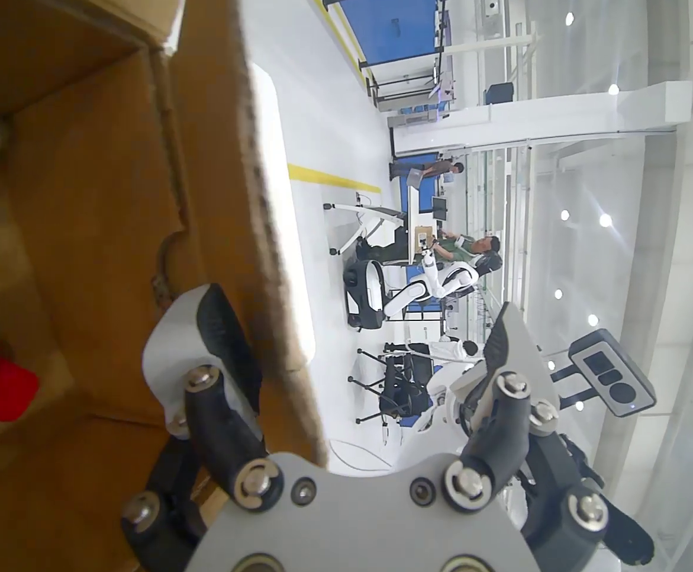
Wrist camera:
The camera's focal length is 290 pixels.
What's the depth to pixel <341, 105>? No need to be exact.
=> Approx. 308 centimetres.
Report the depth value at pixel <365, 119>. No need to be exact.
=> Approx. 397 centimetres.
Tell me the distance between pixel <459, 308> and pixel <523, 246>. No need to be exact.
=> Approx. 191 centimetres.
Estimate the true distance between pixel <328, 76> and pixel <341, 105>. No need to be exact.
=> Approx. 37 centimetres.
How far are pixel <524, 45> and pixel <365, 119> from each other? No need to be exact.
=> Approx. 318 centimetres.
Determine the additional camera distance of pixel <523, 246> over pixel <328, 76>. No need to be exact.
=> Approx. 309 centimetres.
Depth comparison between pixel <126, 213> and pixel <459, 308>: which is farther?
=> Pixel <459, 308>.
How far does the camera sit from pixel <524, 45>? No need to be exact.
=> Approx. 433 centimetres.
